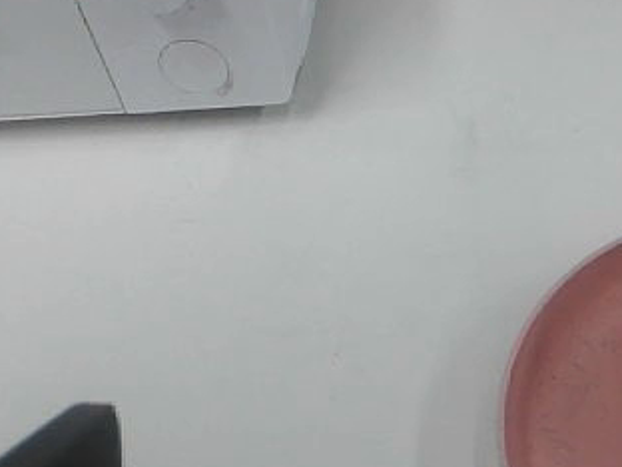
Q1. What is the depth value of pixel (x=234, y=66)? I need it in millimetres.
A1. The camera is 525 mm from pixel (x=234, y=66).

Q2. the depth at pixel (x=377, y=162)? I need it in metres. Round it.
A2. Close to 0.52 m.

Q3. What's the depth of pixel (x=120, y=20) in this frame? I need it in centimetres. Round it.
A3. It's 51 cm away.

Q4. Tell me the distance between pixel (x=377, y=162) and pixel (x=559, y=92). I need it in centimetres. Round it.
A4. About 11 cm, straight-line.

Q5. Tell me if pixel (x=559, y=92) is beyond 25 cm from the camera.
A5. yes

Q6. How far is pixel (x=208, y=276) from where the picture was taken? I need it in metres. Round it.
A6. Somewhere near 0.49 m.

